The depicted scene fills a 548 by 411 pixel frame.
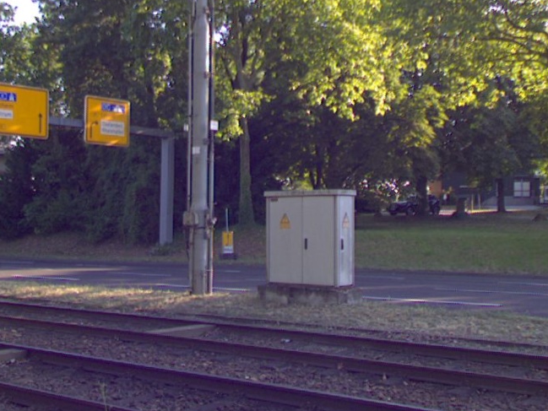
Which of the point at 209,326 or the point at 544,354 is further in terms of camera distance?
the point at 209,326

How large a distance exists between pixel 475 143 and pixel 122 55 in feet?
81.2

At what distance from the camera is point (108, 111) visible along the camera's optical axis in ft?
121

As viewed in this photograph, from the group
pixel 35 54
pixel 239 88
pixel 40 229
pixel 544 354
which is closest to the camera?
pixel 544 354

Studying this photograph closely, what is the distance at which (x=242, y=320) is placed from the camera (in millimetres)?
12619

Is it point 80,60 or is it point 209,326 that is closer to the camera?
point 209,326

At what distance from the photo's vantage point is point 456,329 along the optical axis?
1106cm

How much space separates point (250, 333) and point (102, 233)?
3343cm

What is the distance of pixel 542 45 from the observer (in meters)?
31.1

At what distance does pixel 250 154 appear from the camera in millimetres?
43692

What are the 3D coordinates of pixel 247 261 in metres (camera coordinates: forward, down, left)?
(35.59, 2.27, 1.17)

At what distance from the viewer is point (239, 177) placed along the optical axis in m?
40.2

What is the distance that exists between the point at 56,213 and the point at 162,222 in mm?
9017

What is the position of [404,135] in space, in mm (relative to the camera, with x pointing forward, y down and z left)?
(42050, -3322, -6239)

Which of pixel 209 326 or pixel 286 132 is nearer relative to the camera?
pixel 209 326

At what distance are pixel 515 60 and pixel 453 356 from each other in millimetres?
28772

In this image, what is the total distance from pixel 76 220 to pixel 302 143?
1306 centimetres

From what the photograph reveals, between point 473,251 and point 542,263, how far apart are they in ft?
11.3

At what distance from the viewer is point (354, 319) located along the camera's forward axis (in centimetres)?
1204

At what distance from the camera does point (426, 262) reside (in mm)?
31860

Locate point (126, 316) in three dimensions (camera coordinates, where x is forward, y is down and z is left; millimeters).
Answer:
(13675, 1776, 2441)

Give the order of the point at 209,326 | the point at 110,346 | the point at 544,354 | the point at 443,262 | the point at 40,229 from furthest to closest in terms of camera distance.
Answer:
1. the point at 40,229
2. the point at 443,262
3. the point at 209,326
4. the point at 110,346
5. the point at 544,354

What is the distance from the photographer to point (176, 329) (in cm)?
1235
